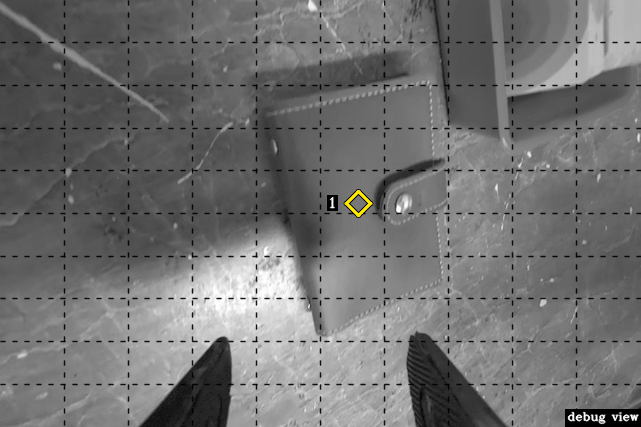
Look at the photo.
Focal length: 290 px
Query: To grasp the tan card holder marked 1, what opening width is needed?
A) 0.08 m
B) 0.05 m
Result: A
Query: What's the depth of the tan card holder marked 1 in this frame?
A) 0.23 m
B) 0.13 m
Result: B
